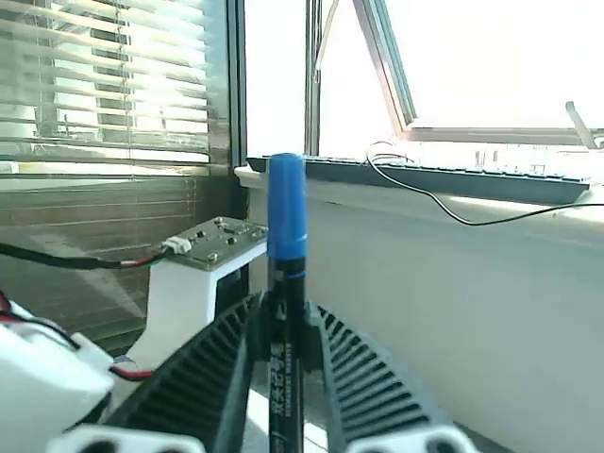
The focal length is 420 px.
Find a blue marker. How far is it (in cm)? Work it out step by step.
Position in the image: (286, 167)
Opposite edges: (269, 303), (305, 303)
Span in the image = 305 - 269 = 36 px
Real span ~ 1.0 cm
Depth = focal length * real span / span in the image = 420 * 1.0 / 36 = 11.7 cm
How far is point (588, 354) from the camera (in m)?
0.399
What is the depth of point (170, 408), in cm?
8.3
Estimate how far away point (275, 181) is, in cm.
11.4
